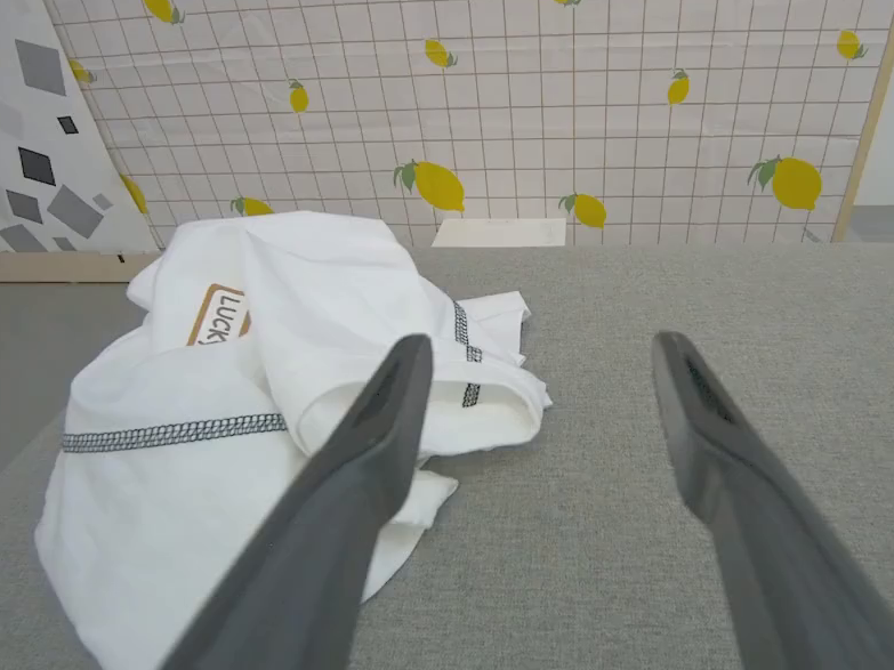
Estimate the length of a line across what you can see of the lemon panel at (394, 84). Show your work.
Real span ≈ 124.3 cm
Edges: (86, 84), (885, 84)
Span in pixels = 885 - 86 = 799 px
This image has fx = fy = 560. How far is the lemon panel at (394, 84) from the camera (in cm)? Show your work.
Depth = focal length · real span / span in pixels = 560 · 124.3 / 799 = 87.1 cm
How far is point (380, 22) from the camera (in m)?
0.811
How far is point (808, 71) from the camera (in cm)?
79.9
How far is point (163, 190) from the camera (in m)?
1.006
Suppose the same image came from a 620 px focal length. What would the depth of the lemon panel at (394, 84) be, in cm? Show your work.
Depth = focal length · real span / span in pixels = 620 · 124.3 / 799 = 96.5 cm
